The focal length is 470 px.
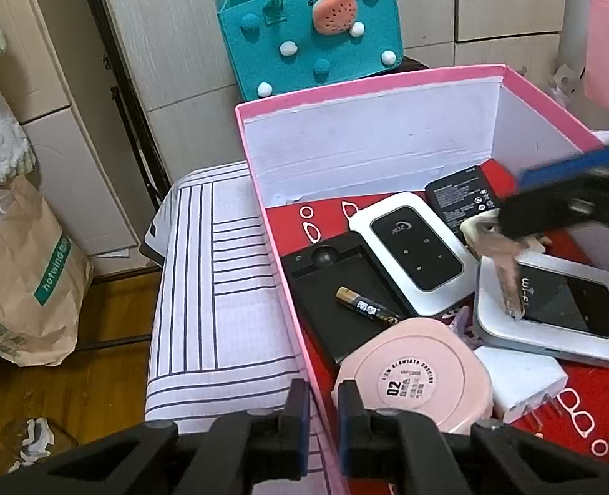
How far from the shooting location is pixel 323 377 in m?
0.253

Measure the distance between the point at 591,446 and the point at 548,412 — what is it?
0.032m

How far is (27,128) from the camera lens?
93.6 cm

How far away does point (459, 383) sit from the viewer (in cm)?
21.0

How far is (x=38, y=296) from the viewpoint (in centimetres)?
85.3

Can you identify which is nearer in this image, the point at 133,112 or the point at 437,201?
the point at 437,201

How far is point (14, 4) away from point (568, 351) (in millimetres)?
1071

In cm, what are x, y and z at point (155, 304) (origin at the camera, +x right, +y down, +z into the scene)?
(-40.2, 14.8, 119.9)

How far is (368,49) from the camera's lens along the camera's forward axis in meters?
0.762

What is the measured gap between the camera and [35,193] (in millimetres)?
923

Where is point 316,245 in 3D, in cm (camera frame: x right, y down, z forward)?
(0.8, -0.1, 30.6)

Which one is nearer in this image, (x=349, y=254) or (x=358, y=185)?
(x=349, y=254)

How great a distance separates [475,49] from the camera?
39.35 inches

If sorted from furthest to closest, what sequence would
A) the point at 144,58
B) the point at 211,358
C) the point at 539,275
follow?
the point at 144,58 > the point at 211,358 > the point at 539,275

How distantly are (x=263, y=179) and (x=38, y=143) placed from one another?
2.960 feet

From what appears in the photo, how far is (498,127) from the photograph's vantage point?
0.345 meters

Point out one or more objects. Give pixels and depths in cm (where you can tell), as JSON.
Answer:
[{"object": "open pink box", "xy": [364, 90], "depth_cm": 30.8}, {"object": "silver key", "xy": [504, 278]}, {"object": "black tray", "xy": [322, 308], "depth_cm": 28.1}, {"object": "teal felt bag", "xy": [308, 28], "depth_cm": 70.1}, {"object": "pink round compact", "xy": [414, 376], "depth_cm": 21.9}, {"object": "paper bag", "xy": [15, 296], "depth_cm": 80.4}]

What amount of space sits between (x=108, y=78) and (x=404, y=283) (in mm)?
1070
